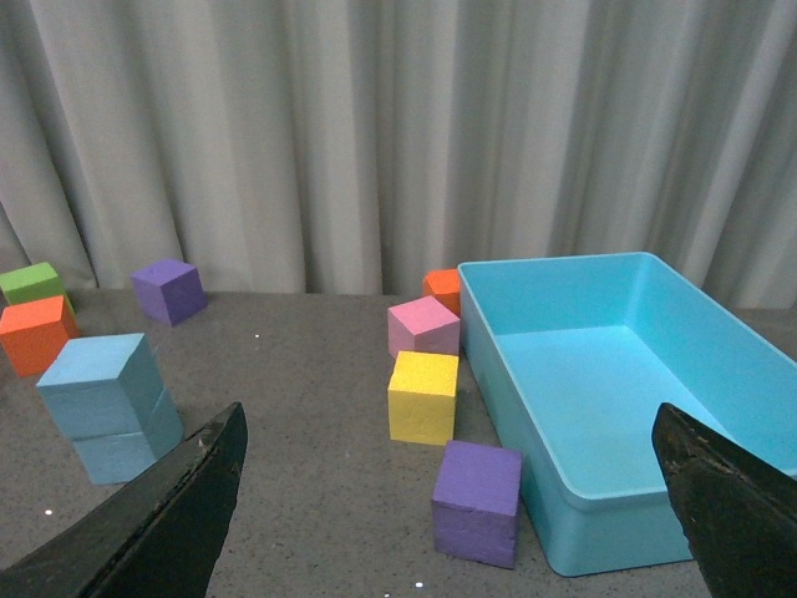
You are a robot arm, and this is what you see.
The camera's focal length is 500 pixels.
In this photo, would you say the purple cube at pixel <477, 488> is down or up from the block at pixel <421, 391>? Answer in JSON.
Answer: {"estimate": "down"}
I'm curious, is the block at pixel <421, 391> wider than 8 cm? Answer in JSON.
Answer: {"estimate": false}
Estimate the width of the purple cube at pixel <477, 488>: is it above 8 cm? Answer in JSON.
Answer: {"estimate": false}
